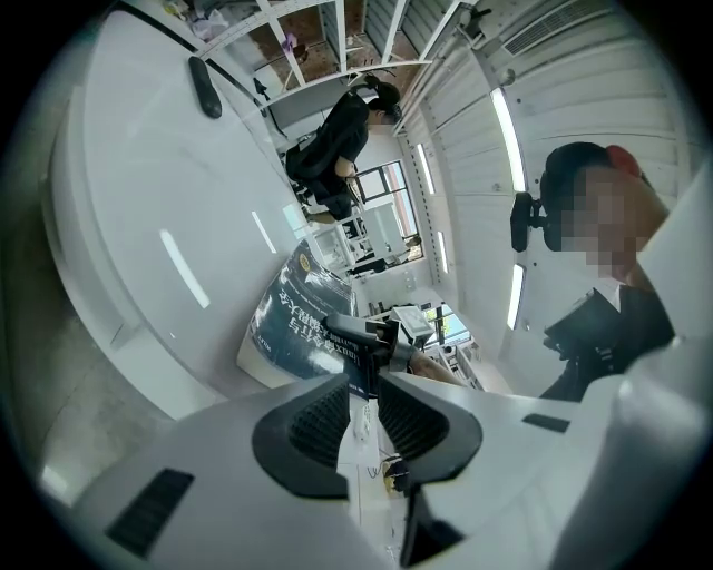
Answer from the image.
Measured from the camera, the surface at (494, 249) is 2.60 m away.
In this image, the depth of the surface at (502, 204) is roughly 2.10 m.
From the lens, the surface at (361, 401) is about 0.20 m away.
